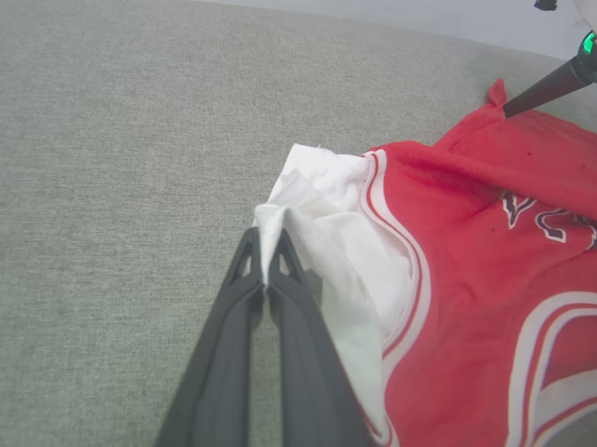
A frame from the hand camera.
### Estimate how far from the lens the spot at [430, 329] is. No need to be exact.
Around 16 centimetres.

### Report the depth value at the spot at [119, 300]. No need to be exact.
Somewhere near 14 centimetres.

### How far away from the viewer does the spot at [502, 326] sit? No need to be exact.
The camera is 17 centimetres from the spot at [502, 326].

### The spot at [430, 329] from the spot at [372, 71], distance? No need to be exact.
My estimate is 24 centimetres.

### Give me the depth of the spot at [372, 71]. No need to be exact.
Close to 29 centimetres.

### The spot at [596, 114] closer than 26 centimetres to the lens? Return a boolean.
false

